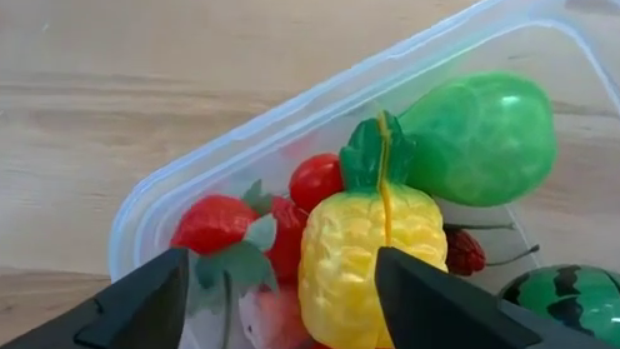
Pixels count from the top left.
In the camera's view, shifting the gripper which way, left or right, would narrow the sideways gap to the green pear?
A: right
B: left
Answer: A
Measured horizontally, which side edge of the photo is a shorter distance from the green pear: left or right?
A: left
B: right
Answer: B
Which side of the gripper, right or left, faces toward the striped melon in the camera image?
A: left
B: right
Answer: B
If a horizontal line swept up the image from its bottom edge, which would it touch first, the striped melon or the green pear?
A: the striped melon
B: the green pear
Answer: A
Would the strawberry at pixel <215, 223> get closer to the centre if the camera's view shifted left?
A: no
B: yes
Answer: B
Which is nearer the right edge of the frame, the striped melon or the strawberry at pixel <215, 223>?
A: the strawberry
B: the striped melon
Answer: B
